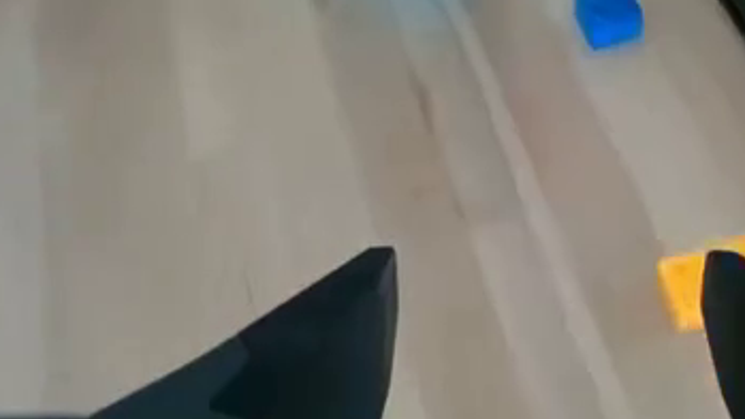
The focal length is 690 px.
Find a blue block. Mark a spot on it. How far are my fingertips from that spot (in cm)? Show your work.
Where the fingertips would meet: pixel (544, 290), depth ≈ 10.9 cm
Blue block: pixel (607, 5), depth ≈ 41.4 cm
Ahead = object depth − fingertip depth = 41.4 − 10.9 = 30.5 cm
Right of the fingertips ≈ 6.7 cm
Down from the fingertips ≈ -11.9 cm
Total distance = √(ahead² + right² + down²) = √(30.5² + 6.7² + (-11.9)²) = 33.4 cm
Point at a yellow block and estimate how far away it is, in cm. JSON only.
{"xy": [684, 293], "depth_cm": 33.3}
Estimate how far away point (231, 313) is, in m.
0.37
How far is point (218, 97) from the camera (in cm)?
43.3
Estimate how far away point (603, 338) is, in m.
0.35
